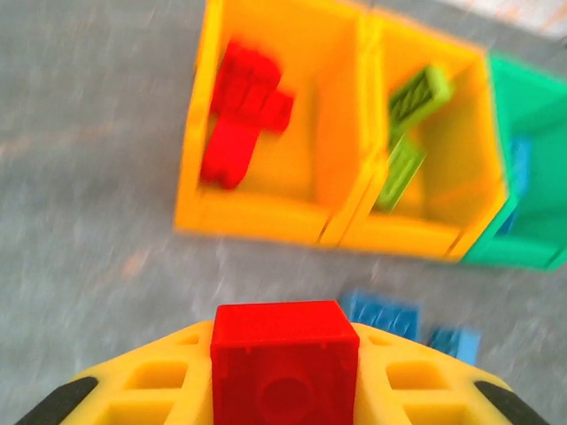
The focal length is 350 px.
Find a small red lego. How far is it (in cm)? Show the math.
Pixel: (284, 358)
Opposite edges: (212, 363), (357, 363)
Apparent size = 357 - 212 = 145 px
Physical size: about 2.9 cm
Depth = focal length * physical size / apparent size = 350 * 2.9 / 145 = 7.0 cm
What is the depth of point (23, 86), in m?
0.244
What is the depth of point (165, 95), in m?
0.278
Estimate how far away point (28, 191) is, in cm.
23.0
